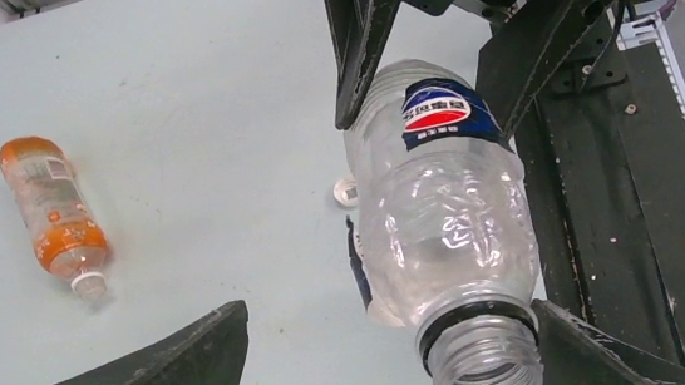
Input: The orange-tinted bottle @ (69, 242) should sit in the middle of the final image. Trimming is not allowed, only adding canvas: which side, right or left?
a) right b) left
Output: b) left
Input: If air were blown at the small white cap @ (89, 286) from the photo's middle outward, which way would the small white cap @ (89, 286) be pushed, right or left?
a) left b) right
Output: a) left
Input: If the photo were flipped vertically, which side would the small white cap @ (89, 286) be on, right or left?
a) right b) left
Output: b) left
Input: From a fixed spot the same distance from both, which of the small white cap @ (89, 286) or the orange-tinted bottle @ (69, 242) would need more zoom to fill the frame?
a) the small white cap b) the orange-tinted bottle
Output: a) the small white cap
